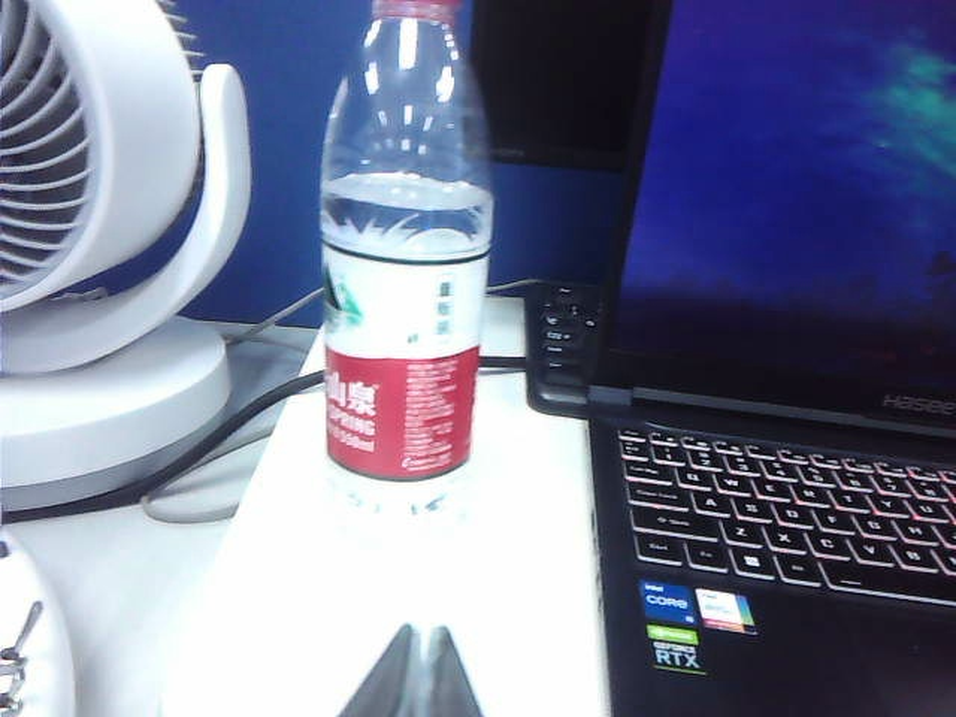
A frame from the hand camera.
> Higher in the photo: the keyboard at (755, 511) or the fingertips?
The keyboard at (755, 511) is higher in the photo.
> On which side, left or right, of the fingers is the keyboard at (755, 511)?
Right, as far as I can tell.
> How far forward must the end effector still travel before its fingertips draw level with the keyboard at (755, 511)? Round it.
Close to 17 cm.
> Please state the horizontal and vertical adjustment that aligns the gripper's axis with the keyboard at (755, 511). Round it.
Move 13 cm to the right and 13 cm down.
